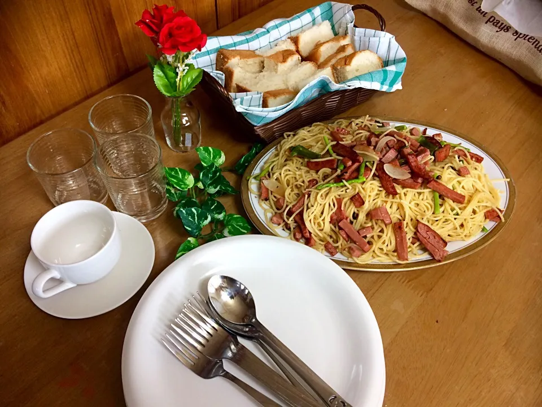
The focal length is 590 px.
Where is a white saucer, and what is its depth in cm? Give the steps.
Location: (104, 286)
Opposite edges: (41, 309), (153, 247)
Span in pixels = √((153 - 41)² + (309 - 247)²) = 128 px
Physical span ≈ 13.9 cm
Distance from the camera = focal length · physical span / span in pixels = 590 · 13.9 / 128 = 64.1 cm
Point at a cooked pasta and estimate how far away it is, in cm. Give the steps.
Location: (371, 193)
Opposite edges: (250, 181), (499, 211)
Span in pixels = √((499 - 250)² + (211 - 181)²) = 251 px
Physical span ≈ 31.4 cm
Distance from the camera = focal length · physical span / span in pixels = 590 · 31.4 / 251 = 73.8 cm
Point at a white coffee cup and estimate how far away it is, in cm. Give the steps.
Location: (75, 246)
Opposite edges: (33, 292), (108, 208)
Span in pixels = √((108 - 33)² + (292 - 208)²) = 113 px
Physical span ≈ 12.2 cm
Distance from the camera = focal length · physical span / span in pixels = 590 · 12.2 / 113 = 63.7 cm
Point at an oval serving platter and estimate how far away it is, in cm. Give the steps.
Location: (424, 260)
Opposite edges: (243, 201), (514, 201)
Span in pixels = 514 - 243 = 271 px
Physical span ≈ 33.8 cm
Distance from the camera = focal length · physical span / span in pixels = 590 · 33.8 / 271 = 73.6 cm
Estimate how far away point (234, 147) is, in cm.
82.4
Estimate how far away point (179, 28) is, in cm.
68.4
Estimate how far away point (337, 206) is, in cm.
72.7
